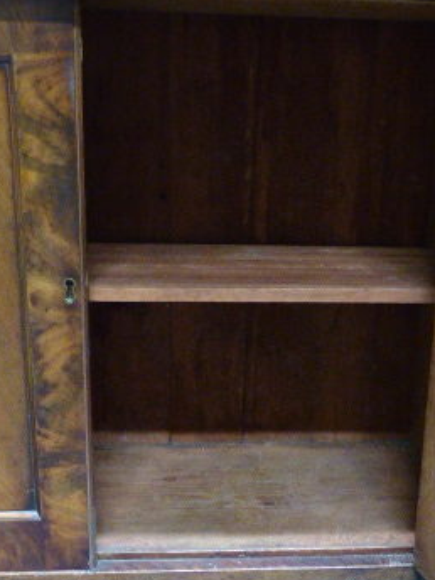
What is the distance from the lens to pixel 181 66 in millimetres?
1328

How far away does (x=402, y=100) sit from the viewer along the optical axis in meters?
1.35

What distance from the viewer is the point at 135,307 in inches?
55.2

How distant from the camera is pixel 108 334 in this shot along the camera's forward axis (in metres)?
1.42

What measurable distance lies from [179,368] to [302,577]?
472 millimetres

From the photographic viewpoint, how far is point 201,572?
3.44 ft

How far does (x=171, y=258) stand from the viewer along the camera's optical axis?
122cm

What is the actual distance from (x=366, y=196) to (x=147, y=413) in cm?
51

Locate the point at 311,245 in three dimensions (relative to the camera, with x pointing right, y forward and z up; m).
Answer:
(0.15, 1.39, 0.07)

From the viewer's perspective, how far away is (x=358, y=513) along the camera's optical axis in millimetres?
1169

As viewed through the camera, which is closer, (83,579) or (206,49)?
(83,579)

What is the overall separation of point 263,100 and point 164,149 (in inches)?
6.7

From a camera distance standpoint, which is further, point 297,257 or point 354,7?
point 297,257

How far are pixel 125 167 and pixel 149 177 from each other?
0.04m

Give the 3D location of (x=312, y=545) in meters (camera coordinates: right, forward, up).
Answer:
(0.12, 1.08, -0.32)

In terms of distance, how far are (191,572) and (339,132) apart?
704 millimetres

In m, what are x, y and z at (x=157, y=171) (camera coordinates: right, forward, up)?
(-0.09, 1.36, 0.18)

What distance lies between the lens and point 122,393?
144 cm

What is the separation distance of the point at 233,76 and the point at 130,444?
2.01 ft

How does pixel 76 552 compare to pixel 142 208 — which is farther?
pixel 142 208

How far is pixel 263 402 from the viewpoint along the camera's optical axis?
4.76 feet
